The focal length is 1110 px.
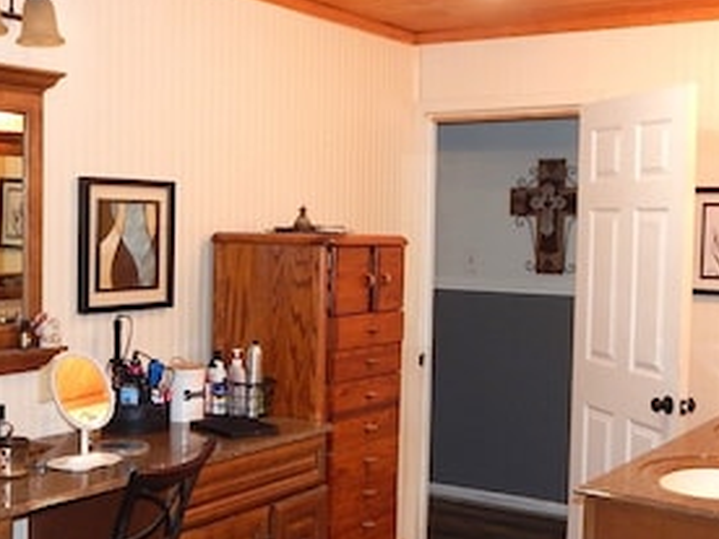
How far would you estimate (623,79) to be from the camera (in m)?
4.73

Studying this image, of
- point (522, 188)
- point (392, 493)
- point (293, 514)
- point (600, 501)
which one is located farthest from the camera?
point (522, 188)

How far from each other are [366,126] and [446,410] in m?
2.18

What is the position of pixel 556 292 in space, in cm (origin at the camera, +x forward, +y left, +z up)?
(611, -106, -13)

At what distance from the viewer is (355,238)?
3890mm

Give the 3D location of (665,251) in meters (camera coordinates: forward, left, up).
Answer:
(4.14, -1.11, 0.07)

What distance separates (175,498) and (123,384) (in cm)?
75

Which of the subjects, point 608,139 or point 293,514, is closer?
point 293,514

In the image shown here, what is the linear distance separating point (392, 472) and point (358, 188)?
1.32 m

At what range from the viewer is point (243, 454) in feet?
10.8

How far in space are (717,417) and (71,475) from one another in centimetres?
245

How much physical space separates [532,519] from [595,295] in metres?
1.91

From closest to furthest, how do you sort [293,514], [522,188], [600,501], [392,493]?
1. [600,501]
2. [293,514]
3. [392,493]
4. [522,188]

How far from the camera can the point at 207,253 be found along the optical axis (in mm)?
3997

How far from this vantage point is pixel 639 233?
169 inches

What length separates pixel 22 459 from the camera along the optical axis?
9.66 ft

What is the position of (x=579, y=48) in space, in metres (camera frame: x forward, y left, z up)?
(4.84, -0.94, 0.95)

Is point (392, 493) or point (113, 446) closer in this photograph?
point (113, 446)

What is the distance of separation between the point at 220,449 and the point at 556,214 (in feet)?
10.8

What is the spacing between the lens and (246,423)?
11.7ft

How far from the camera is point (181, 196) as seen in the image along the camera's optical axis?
3.86 m

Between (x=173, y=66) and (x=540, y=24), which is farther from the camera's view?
(x=540, y=24)

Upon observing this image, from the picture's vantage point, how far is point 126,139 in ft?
11.8
